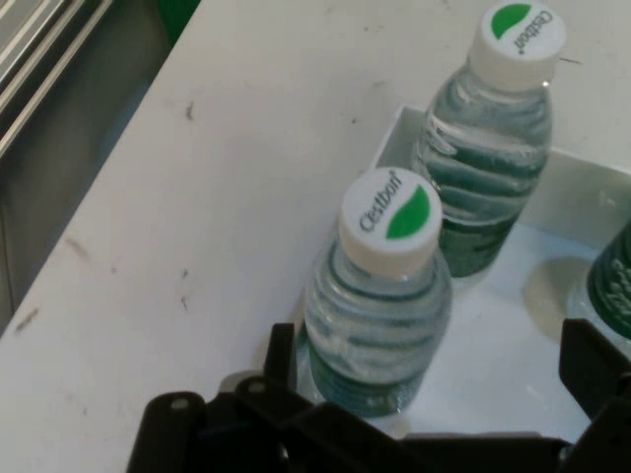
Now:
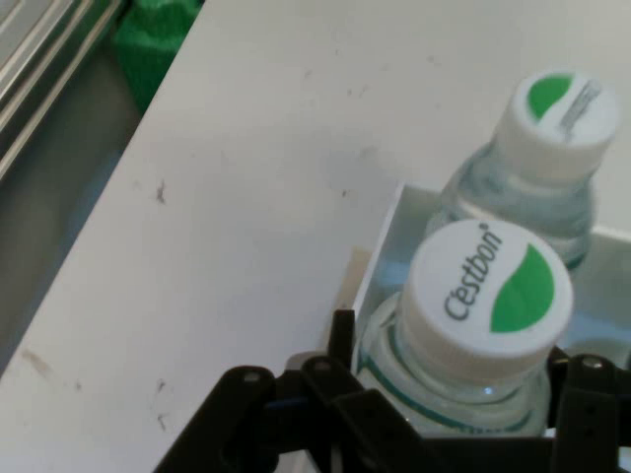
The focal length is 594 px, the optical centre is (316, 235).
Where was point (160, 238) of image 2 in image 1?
[187, 151]
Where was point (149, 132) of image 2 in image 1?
[180, 56]
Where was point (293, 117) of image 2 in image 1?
[312, 49]
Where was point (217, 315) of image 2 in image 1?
[234, 220]
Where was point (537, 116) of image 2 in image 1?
[497, 36]
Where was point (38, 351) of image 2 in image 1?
[79, 240]
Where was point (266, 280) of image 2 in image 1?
[279, 192]
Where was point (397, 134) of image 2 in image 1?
[407, 69]
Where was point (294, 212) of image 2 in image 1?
[307, 134]
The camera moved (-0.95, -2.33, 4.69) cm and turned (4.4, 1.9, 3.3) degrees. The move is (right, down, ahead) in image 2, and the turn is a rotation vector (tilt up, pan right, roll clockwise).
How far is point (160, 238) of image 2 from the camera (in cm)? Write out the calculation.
Same point in image 1: (187, 151)
Lens distortion: small
Without the rotation = (187, 151) rotated by (-4.4, -1.9, -3.3) degrees = (164, 205)
Parallax in y = 205 − 238 = -33 px
Pixels from centre = 205 − 235 = -30 px
Depth = (focal length × move down − pixels from centre × move ahead) / parallax = (594 × (-2.33) − (-30) × 4.69) / (-33) = (-1384.02 − (-140.7)) / (-33) = -1243.32 / (-33) = 37.7 cm
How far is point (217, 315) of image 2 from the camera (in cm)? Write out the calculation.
Same point in image 1: (234, 220)
Lens distortion: small
Without the rotation = (234, 220) rotated by (-4.4, -1.9, -3.3) degrees = (214, 271)
Parallax in y = 271 − 315 = -44 px
Pixels from centre = 271 − 235 = 36 px
Depth = (focal length × move down − pixels from centre × move ahead) / parallax = (594 × (-2.33) − 36 × 4.69) / (-44) = (-1384.02 − 168.84) / (-44) = -1552.86 / (-44) = 35.3 cm
